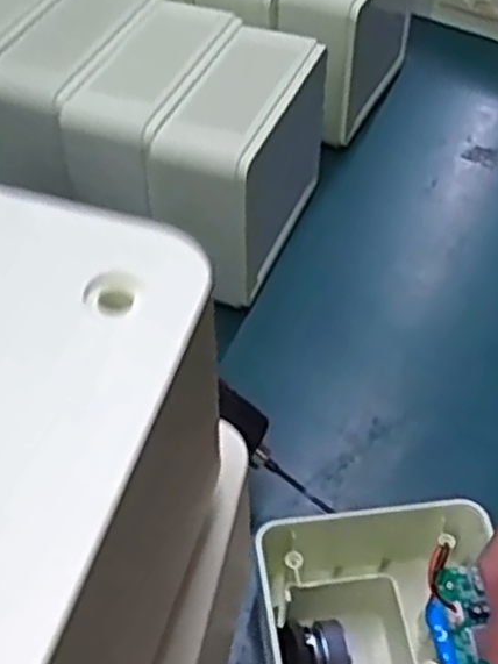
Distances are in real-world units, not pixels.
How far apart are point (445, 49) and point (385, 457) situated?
446 mm

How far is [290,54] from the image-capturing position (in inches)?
19.94

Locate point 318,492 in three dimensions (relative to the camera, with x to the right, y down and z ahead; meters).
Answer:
(0.036, 0.083, 0.420)

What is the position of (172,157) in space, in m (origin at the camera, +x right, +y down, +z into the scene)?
(-0.038, -0.087, 0.443)

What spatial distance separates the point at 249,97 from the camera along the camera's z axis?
0.47 m

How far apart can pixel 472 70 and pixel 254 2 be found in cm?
27.2

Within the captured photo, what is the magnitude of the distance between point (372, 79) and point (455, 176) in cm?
11.2

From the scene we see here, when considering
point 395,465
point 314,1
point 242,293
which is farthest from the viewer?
point 314,1

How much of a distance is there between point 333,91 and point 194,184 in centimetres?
17.6

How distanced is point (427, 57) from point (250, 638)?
0.55 metres

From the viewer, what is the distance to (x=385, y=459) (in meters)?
0.43

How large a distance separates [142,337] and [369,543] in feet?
0.99

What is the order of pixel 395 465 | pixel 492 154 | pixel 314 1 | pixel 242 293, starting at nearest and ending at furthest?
pixel 395 465
pixel 242 293
pixel 314 1
pixel 492 154

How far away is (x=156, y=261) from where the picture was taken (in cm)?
12.1

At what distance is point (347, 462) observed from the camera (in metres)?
0.43

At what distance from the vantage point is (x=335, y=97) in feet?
1.90

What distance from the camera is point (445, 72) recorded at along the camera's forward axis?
742 millimetres

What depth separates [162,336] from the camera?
0.374 ft

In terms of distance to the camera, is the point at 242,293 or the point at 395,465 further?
the point at 242,293

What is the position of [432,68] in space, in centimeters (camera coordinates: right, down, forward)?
(15.8, -22.2, 73.9)

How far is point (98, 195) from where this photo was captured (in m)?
0.49

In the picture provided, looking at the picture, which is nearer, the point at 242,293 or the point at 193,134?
the point at 193,134
